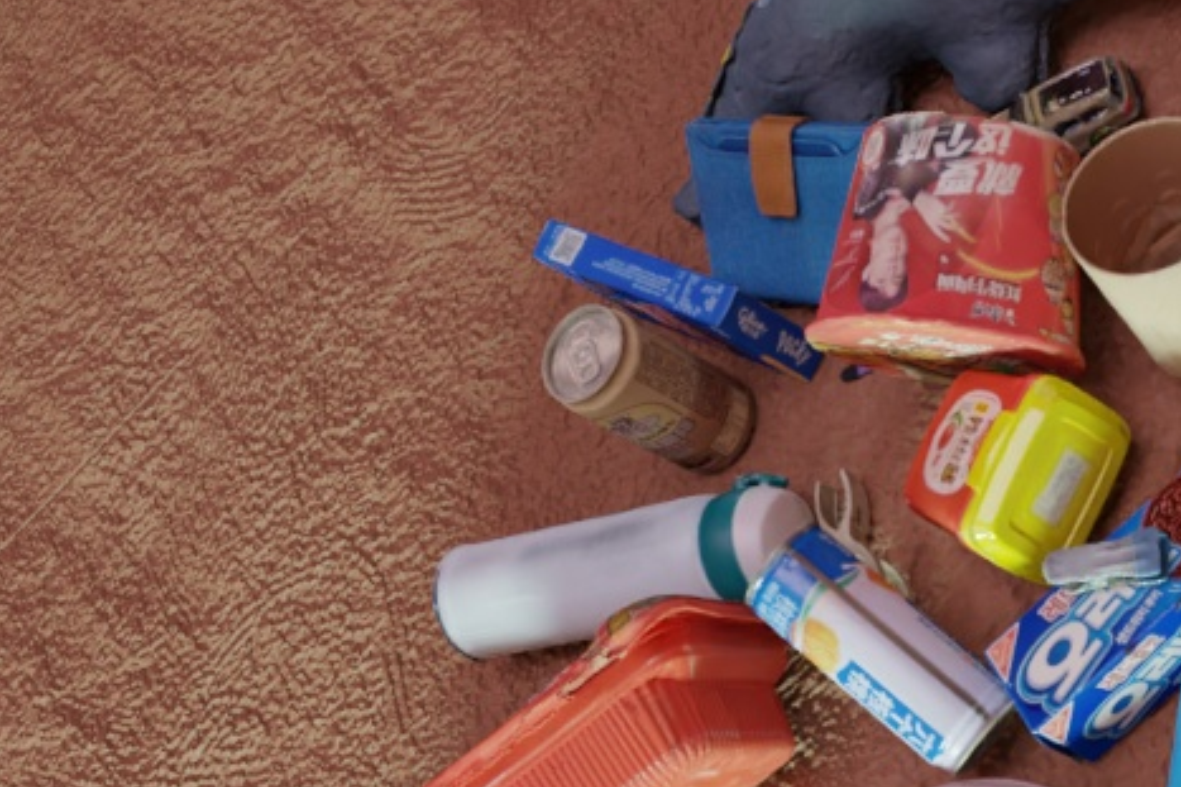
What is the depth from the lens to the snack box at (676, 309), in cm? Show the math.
Edge pixels: (538, 239), (823, 356)
True size parallel to the image plane ≈ 16.9 cm
Size in pixels = √((823 − 538)² + (356 − 239)²) = 308 px
Focal length ≈ 2320 px
Depth = focal length × true size / size in pixels = 2320 × 16.9 / 308 = 127.3 cm
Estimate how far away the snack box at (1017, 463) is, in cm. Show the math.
Edge pixels: (1068, 380), (975, 554)
True size parallel to the image plane ≈ 9.5 cm
Size in pixels = √((1068 − 975)² + (554 − 380)²) = 197 px
Depth = focal length × true size / size in pixels = 2320 × 9.5 / 197 = 111.9 cm
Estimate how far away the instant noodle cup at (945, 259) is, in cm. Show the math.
Edge pixels: (805, 327), (1081, 327)
True size parallel to the image plane ≈ 13.4 cm
Size in pixels = 1081 − 805 = 276 px
Depth = focal length × true size / size in pixels = 2320 × 13.4 / 276 = 112.6 cm
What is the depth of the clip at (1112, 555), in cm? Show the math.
Edge pixels: (1045, 582), (1179, 547)
True size parallel to the image plane ≈ 6.2 cm
Size in pixels = √((1179 − 1045)² + (582 − 547)²) = 138 px
Depth = focal length × true size / size in pixels = 2320 × 6.2 / 138 = 104.2 cm
